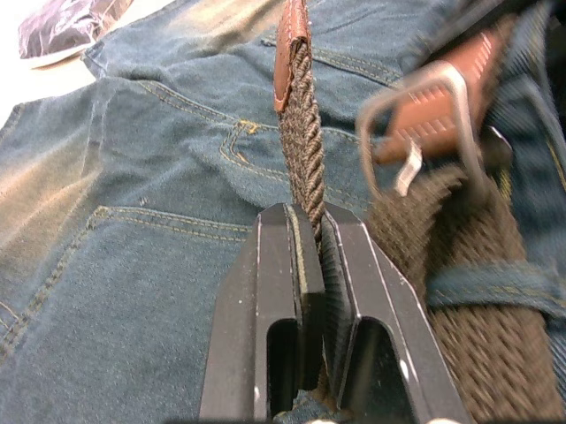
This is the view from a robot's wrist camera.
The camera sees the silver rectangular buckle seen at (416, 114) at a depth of 12.5 cm.
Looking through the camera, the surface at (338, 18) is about 26.9 cm away.
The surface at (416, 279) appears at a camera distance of 8.8 cm.
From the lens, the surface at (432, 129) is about 11.8 cm away.
